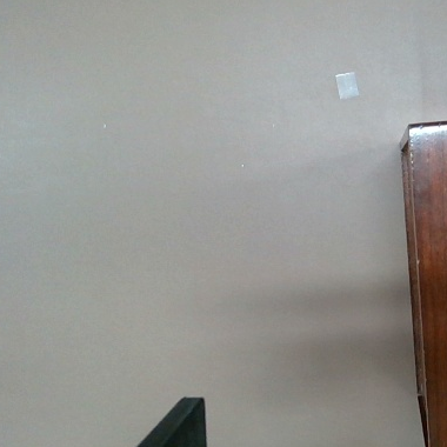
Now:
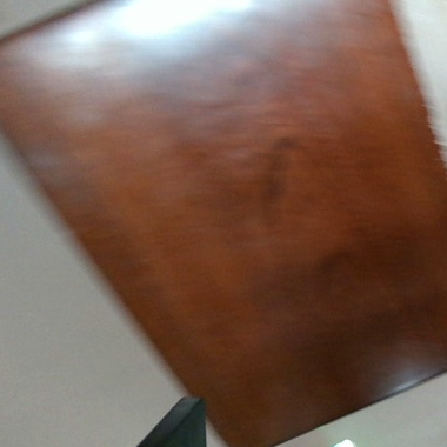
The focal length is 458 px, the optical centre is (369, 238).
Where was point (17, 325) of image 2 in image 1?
[230, 316]
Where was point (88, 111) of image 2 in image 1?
out of view
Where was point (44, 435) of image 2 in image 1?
hidden
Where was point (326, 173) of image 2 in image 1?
out of view
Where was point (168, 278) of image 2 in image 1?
out of view
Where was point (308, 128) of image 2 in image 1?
out of view
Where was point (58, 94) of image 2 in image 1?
out of view
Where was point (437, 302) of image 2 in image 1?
out of view
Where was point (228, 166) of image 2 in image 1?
out of view
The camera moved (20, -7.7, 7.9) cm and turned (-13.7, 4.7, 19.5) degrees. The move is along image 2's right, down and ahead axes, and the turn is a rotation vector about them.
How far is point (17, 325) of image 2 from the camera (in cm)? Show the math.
In image 1: (230, 316)
Lens distortion: too large to triangulate
Depth ≈ 53.2 cm
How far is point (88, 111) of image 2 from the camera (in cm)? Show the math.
In image 1: out of view, so can't triangulate
Depth ≈ 27.5 cm
